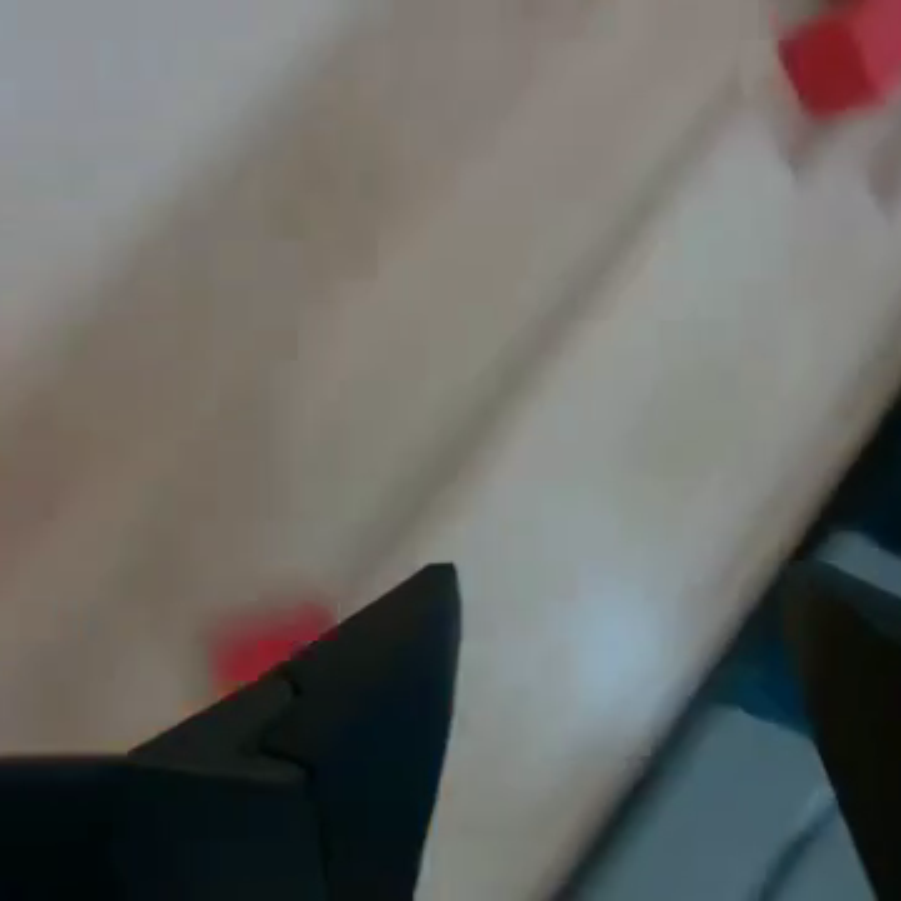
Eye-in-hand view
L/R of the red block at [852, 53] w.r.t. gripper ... right
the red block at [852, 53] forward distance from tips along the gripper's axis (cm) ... 18.2
